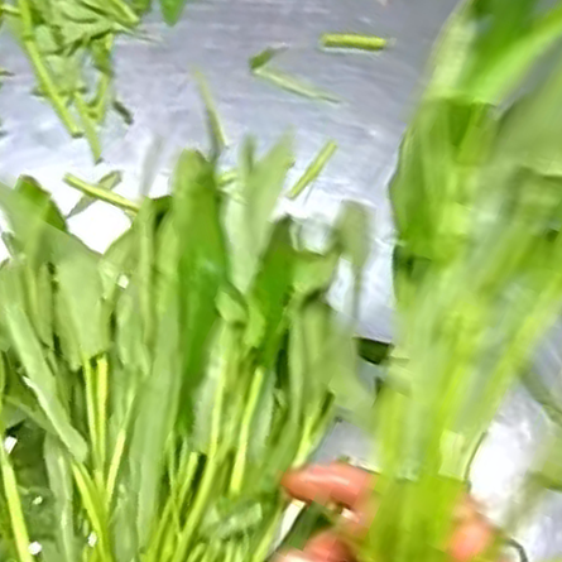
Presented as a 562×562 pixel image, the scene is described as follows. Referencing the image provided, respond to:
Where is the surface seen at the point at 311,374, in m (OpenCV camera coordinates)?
(0.013, 0.042, 0.411)

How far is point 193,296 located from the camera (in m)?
0.381

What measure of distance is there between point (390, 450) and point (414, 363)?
32 millimetres

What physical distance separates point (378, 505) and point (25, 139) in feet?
1.488

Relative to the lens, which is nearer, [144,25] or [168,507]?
[168,507]

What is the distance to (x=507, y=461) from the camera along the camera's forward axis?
628mm

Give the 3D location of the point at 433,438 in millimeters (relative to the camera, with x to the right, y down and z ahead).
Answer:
(53, 55, 322)

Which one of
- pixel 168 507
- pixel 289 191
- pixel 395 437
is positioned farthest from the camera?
pixel 289 191

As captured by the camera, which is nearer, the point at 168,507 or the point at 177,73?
the point at 168,507

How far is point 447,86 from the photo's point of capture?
1.010 feet

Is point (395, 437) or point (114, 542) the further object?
point (114, 542)

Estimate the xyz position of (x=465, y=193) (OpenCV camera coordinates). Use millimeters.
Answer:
(59, -28, 300)

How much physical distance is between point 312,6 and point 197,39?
0.097 m

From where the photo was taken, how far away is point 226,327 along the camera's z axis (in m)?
0.374

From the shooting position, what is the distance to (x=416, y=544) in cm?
32.2

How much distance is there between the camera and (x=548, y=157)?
29.8 centimetres

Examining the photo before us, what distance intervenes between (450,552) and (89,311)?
7.07 inches

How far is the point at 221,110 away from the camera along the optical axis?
2.302 feet

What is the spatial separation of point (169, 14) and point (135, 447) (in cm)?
44.1

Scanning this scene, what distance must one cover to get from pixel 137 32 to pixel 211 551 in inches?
17.88

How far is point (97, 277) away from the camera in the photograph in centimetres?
40.5

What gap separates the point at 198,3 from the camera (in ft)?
2.364

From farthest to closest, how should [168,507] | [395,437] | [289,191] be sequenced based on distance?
[289,191], [168,507], [395,437]
